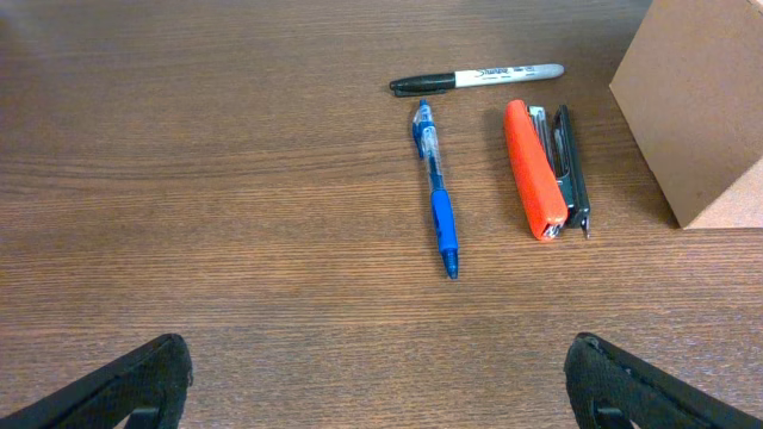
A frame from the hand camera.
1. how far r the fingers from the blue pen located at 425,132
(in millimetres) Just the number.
199
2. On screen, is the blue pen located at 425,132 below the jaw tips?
no
